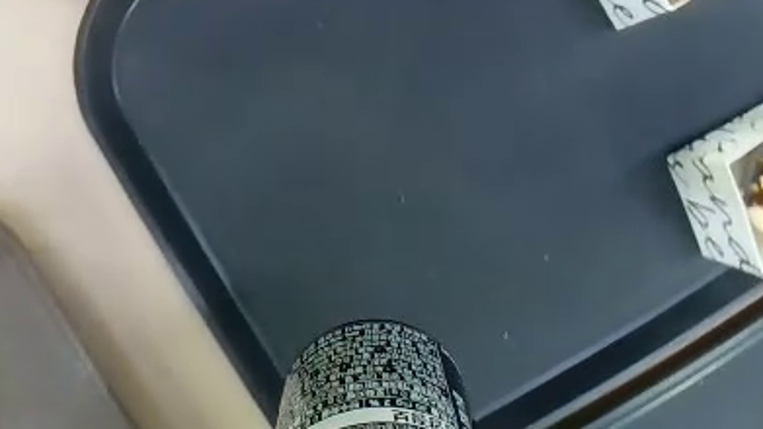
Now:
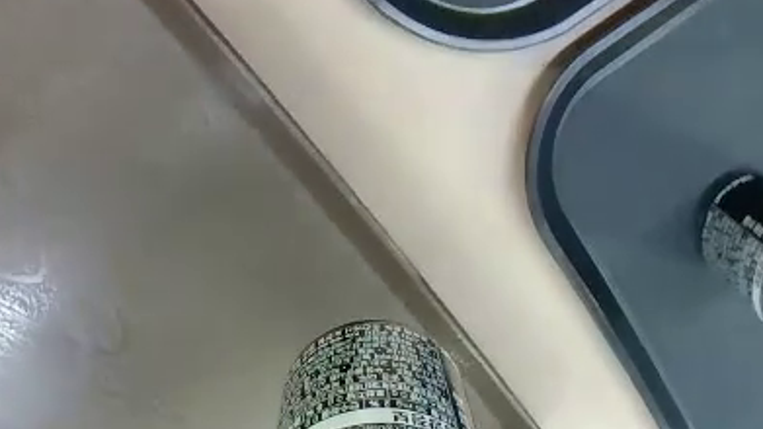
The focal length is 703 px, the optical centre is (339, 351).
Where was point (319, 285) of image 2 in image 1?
out of view
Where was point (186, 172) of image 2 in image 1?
out of view
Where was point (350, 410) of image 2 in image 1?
moved
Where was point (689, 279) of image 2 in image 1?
out of view
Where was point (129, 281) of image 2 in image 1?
out of view
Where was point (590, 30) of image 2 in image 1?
out of view
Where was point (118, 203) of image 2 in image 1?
out of view
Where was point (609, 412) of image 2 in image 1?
out of view
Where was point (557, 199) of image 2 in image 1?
out of view
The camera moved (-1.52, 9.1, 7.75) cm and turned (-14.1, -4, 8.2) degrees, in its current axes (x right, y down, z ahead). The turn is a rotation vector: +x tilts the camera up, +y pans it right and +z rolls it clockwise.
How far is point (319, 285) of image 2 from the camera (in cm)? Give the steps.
In image 1: out of view, so can't triangulate
Depth by eye ~ 30.3 cm
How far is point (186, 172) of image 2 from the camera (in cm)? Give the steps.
In image 1: out of view, so can't triangulate
Depth by eye ~ 27.5 cm
